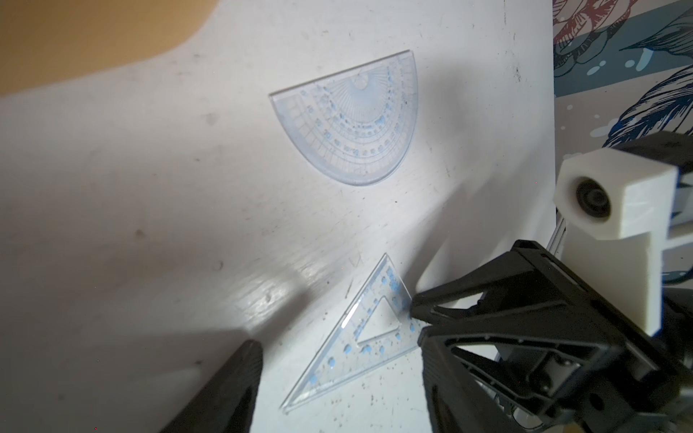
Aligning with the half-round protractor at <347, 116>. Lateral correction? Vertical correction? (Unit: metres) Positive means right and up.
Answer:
+0.003, +0.073
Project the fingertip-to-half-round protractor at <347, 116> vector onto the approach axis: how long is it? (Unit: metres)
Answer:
0.068
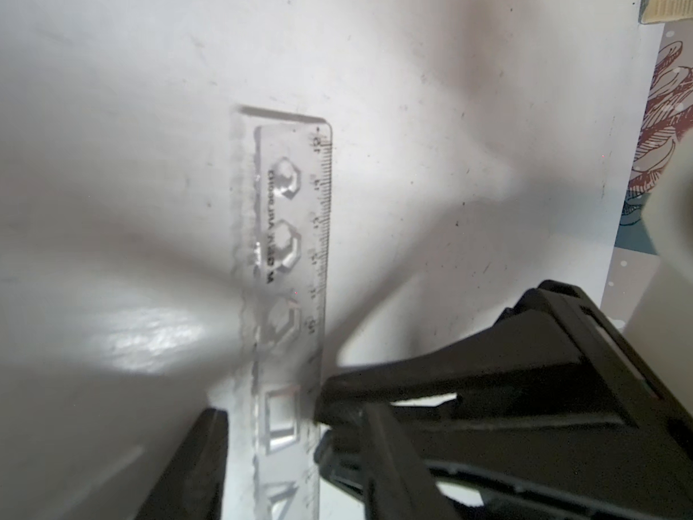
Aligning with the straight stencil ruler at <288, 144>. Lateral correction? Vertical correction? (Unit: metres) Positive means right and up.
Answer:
-0.002, +0.057
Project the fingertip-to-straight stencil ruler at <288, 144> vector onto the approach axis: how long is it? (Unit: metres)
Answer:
0.030
